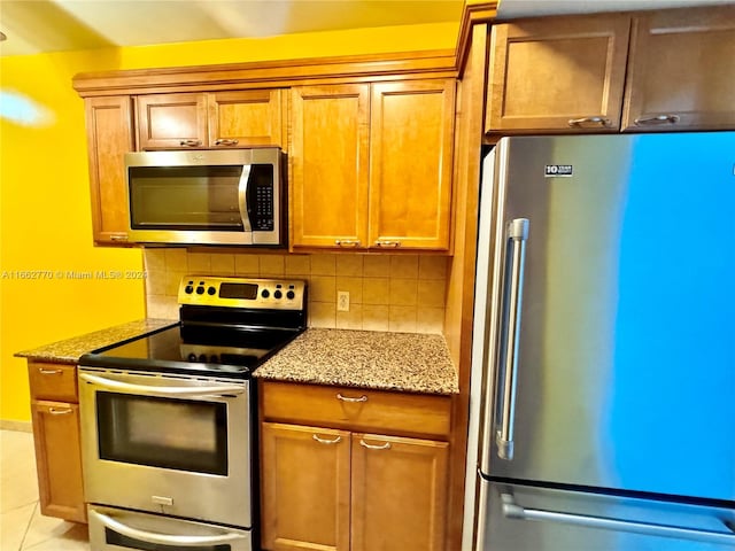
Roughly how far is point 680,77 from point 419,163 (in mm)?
907

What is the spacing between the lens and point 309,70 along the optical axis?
1.65 metres

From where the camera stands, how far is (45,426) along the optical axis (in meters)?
1.70

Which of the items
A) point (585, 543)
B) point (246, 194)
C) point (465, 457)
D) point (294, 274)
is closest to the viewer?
point (585, 543)

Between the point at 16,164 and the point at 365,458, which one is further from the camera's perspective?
the point at 16,164

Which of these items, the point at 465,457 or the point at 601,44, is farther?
the point at 465,457

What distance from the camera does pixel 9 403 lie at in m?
2.61

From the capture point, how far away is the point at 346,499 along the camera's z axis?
58.0 inches

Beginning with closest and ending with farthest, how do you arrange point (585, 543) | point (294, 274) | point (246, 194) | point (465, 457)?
point (585, 543) < point (465, 457) < point (246, 194) < point (294, 274)

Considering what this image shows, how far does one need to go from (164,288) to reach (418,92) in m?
1.90

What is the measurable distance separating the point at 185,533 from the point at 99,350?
887mm

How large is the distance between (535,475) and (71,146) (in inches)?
119

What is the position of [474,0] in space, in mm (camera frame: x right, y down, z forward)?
(347, -889, 1160)

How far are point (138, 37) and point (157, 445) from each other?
2.19 metres

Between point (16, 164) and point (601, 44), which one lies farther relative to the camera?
point (16, 164)

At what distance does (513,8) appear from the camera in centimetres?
112

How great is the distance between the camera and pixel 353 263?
2.07 meters

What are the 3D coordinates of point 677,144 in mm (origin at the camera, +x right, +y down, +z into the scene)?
(849, -361, 985)

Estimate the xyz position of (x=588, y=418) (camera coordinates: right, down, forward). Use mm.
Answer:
(670, 433, 1088)

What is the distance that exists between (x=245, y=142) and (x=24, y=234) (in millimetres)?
1848

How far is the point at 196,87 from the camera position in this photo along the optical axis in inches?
68.8

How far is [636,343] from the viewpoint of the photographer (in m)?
1.04

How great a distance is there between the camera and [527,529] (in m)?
1.15
